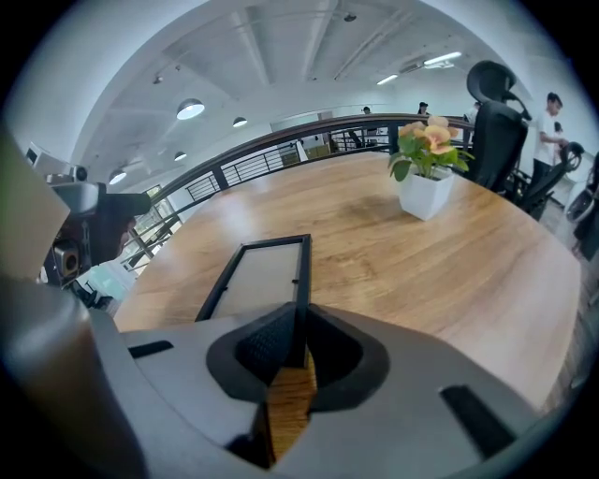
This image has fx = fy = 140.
What distance separates the point at [307, 120] from the camera?
A. 241 centimeters
B. 467 centimeters
B.

Estimate how far from the lens the point at [418, 215] is.
A. 18 centimeters
B. 38 centimeters
A.

Of the two, the point at [324, 276] and the point at [235, 312], which is closest to the camera?
A. the point at [235, 312]
B. the point at [324, 276]
A.

I want to know how far the point at [241, 251] is from the camera.
A. 37 centimeters
B. 9 centimeters
C. 18 centimeters
C.

Work out how far the point at [343, 202] is from the camera's viewpoint.
A. 7 centimeters
B. 14 centimeters
C. 28 centimeters
C.

